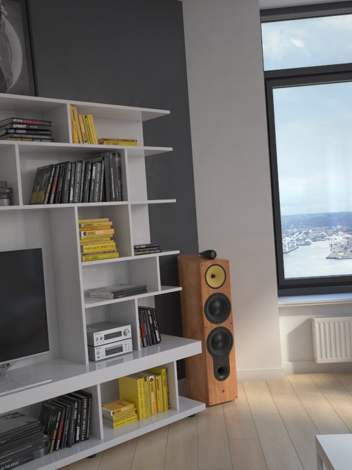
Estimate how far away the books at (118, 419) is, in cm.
339.6
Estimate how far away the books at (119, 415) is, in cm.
337.7
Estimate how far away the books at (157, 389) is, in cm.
358.7
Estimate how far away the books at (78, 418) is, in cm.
317.3
